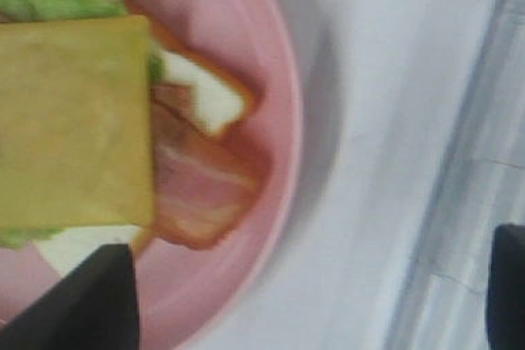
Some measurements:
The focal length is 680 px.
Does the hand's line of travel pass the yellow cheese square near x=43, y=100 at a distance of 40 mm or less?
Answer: No
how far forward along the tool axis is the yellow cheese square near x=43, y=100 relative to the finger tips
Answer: About 14.1 cm, forward only.
